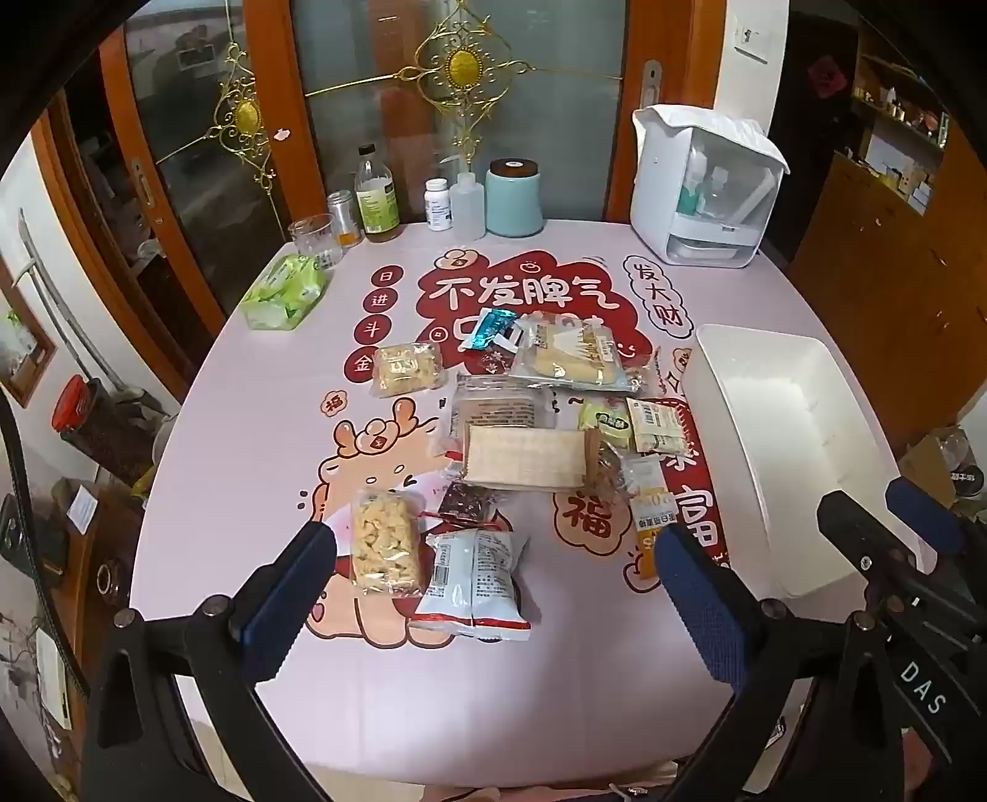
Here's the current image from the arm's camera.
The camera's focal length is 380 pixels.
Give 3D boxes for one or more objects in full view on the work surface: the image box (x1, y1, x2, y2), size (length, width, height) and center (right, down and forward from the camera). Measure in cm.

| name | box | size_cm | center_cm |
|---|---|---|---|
| white snack bag | [410, 529, 531, 641] | [9.0, 8.9, 5.5] | [-1.8, 15.1, 28.7] |
| clear bag of snacks | [586, 437, 626, 501] | [4.8, 4.1, 3.3] | [10.6, 6.9, 36.1] |
| clear bag of snacks | [511, 312, 631, 393] | [15.4, 12.2, 5.3] | [8.4, -6.5, 45.1] |
| clear bag of snacks | [373, 342, 445, 397] | [8.5, 5.8, 3.1] | [-10.1, -3.4, 44.3] |

